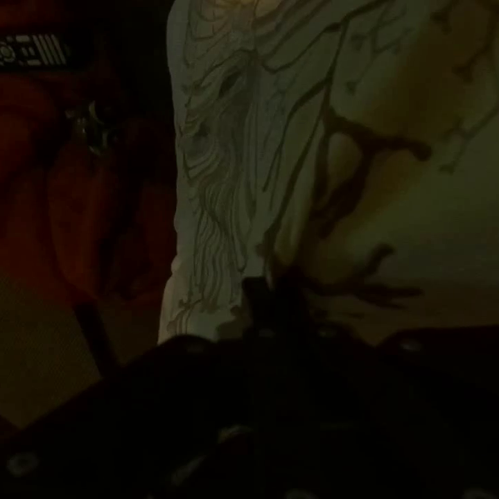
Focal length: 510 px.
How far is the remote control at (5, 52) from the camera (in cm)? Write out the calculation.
Actual size: about 4.7 cm
Opposite edges: (5, 34), (5, 72)
Size in pixels = 72 - 34 = 38 px
Depth = focal length * actual size / size in pixels = 510 * 4.7 / 38 = 63.1 cm
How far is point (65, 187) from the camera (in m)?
0.661
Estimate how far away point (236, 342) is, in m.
0.128
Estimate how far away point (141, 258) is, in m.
0.679
